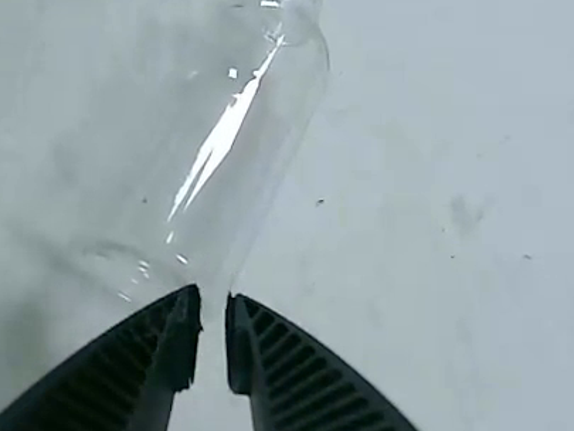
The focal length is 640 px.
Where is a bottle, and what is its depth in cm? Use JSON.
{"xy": [218, 139], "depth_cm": 21.5}
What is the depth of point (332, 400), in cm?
10.1
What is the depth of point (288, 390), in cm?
10.6
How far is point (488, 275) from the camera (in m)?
0.233
